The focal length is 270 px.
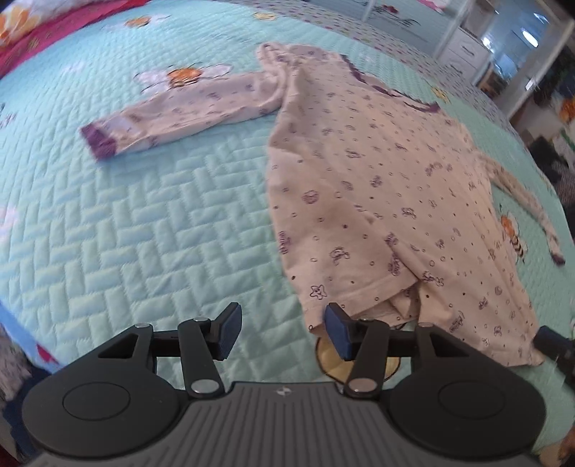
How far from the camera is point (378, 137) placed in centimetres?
31.6

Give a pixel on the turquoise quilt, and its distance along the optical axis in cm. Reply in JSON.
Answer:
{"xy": [144, 234], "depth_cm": 18.2}

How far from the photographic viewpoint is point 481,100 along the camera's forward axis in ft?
2.730

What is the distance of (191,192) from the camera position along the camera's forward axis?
0.212m

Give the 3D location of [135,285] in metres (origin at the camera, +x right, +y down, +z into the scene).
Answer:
(-0.101, 0.030, 0.161)

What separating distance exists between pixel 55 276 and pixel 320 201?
220mm

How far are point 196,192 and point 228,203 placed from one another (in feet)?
0.096

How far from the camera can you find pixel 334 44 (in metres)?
0.538

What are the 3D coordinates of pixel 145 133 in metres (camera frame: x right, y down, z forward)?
(-0.139, -0.109, 0.228)

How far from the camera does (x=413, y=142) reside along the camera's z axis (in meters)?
0.337

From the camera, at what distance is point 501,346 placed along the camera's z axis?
0.662 ft

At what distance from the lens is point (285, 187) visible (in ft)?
0.721

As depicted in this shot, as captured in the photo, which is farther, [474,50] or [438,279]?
[474,50]

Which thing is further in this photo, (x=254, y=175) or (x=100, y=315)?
(x=254, y=175)

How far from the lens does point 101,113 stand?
9.48 inches

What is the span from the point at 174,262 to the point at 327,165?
0.173 metres

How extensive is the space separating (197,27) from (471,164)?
63.0 cm

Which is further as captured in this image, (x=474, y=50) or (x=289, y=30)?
(x=474, y=50)
